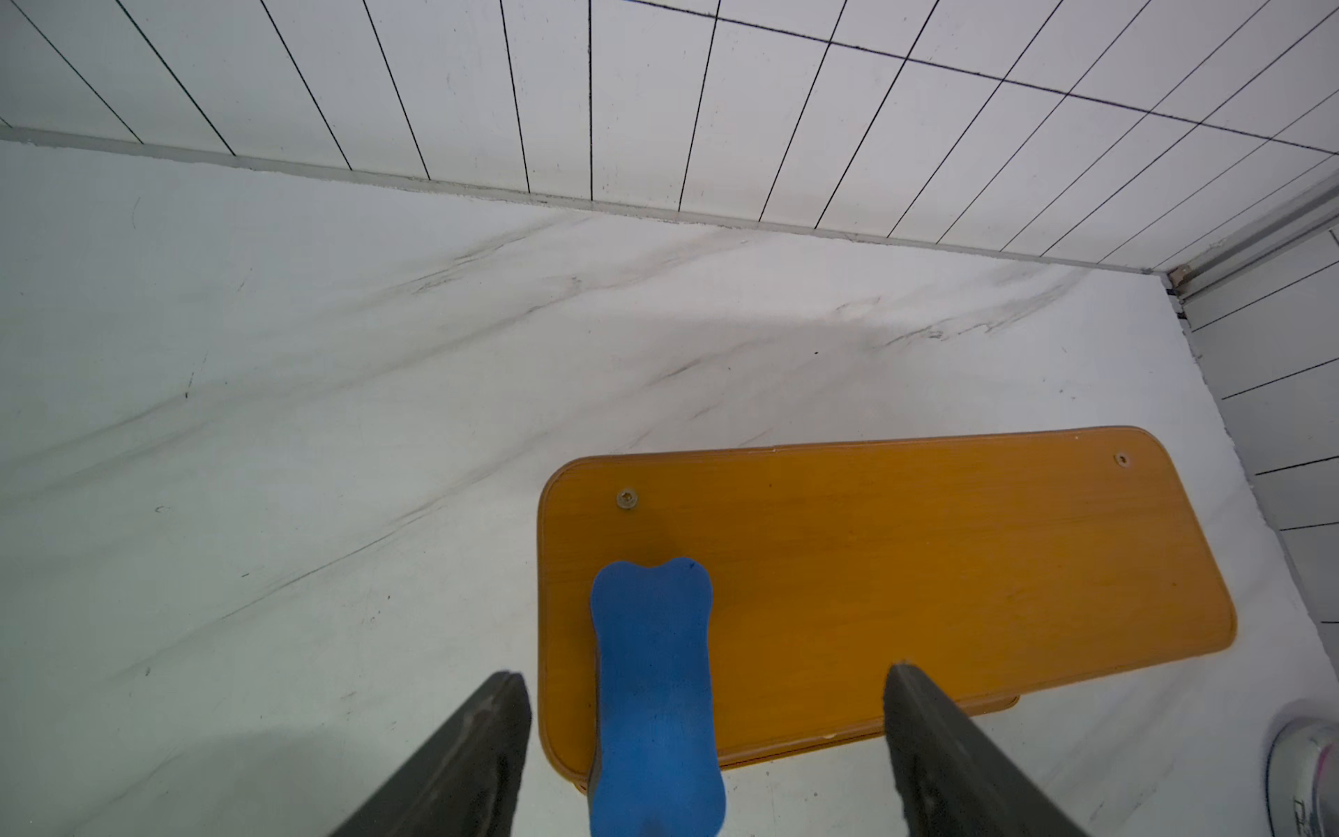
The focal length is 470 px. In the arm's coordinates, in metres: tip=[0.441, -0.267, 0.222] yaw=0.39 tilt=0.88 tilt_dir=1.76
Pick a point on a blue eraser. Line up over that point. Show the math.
Blue eraser: at (655, 681)
Where the gripper would land: (658, 669)
Error right in the picture ≈ -0.001 m
Error up in the picture ≈ -0.003 m
Picture right, in the arm's axes = (cos(yaw), sin(yaw)) = (cos(0.39), sin(0.39)) = (0.925, 0.380)
Picture up, in the arm's axes = (-sin(yaw), cos(yaw)) = (-0.380, 0.925)
Move = error right * picture right + error up * picture up = -0.001 * (0.925, 0.380) + (-0.003) * (-0.380, 0.925) = (0.000, -0.003) m
Target = tip + move = (0.441, -0.267) + (0.000, -0.003) = (0.441, -0.270) m
Length of the move = sqrt(0.000^2 + (-0.003)^2) = 0.003 m
Lined up before the move (within 0.02 m)? 0.003 < 0.02, so yes
